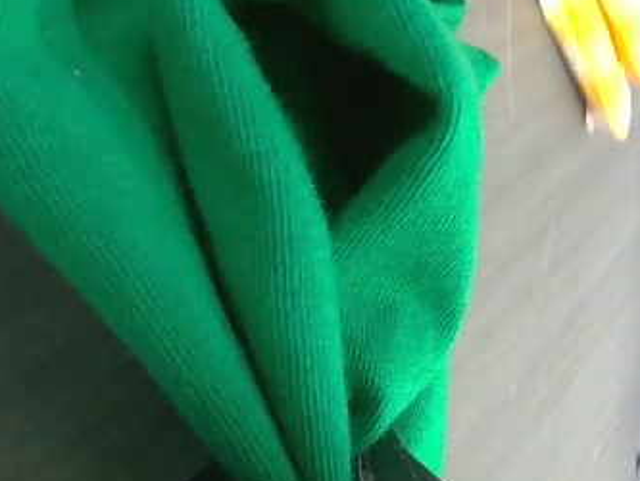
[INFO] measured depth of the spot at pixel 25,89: 89 millimetres
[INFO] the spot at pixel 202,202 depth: 97 millimetres
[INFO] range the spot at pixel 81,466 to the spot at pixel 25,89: 124 millimetres
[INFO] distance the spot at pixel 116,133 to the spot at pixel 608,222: 454 millimetres
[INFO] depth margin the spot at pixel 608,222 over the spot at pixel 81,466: 310 millimetres
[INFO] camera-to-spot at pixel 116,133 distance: 96 millimetres
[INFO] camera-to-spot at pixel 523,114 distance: 356 millimetres
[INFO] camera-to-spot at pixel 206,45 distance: 95 millimetres
